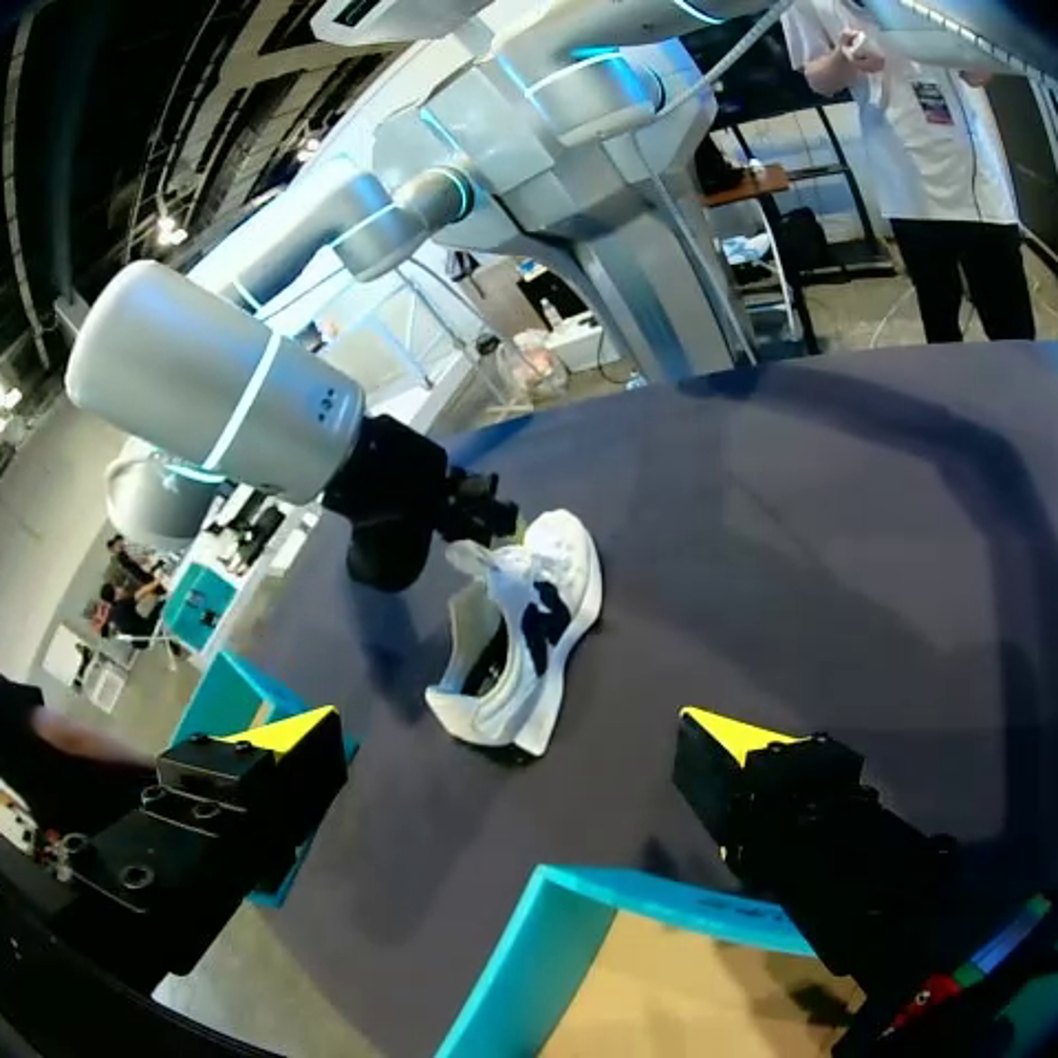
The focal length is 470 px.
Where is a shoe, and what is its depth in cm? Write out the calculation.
Pixel: (532, 600)
Endpoints: (451, 618), (579, 638)
Size in pixels = sqrt((579 - 451)^2 + (638 - 618)^2) = 130 px
True size ≈ 13.2 cm
Depth = focal length * true size / size in pixels = 470 * 13.2 / 130 = 47.7 cm
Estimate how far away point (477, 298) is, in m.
3.122
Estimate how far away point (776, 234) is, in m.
1.115
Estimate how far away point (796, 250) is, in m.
1.779
